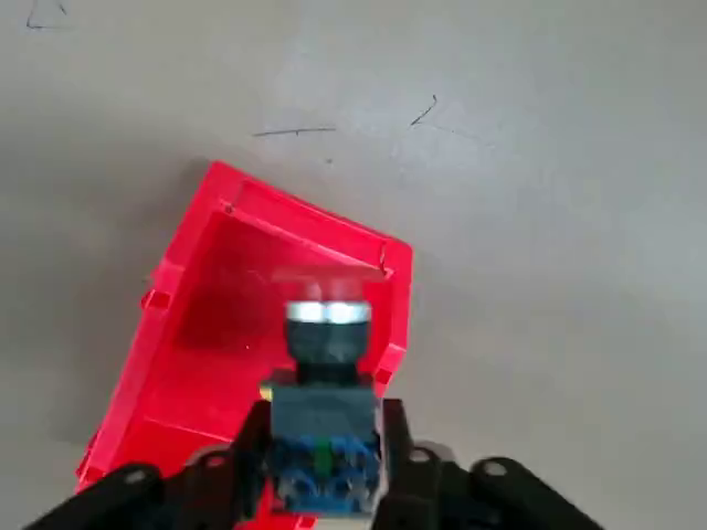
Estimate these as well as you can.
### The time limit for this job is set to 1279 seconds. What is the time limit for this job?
1279 seconds

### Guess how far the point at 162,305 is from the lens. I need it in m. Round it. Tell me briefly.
0.17 meters, roughly.

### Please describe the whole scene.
A red plastic bin sits at an angle on a pale grey surface that has a few thin dark pen-like marks on it. In front of it, black gripper fingers reach in from the bottom of the view and hold a small part with a silver ring, a dark body and a blue lower section. The right side of the surface is mostly empty.

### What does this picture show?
A robot gripper with black fingers holds a small part with a dark body, a silver ring and a blurry red top over a red plastic bin on a pale surface.

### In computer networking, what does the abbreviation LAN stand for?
Local area network

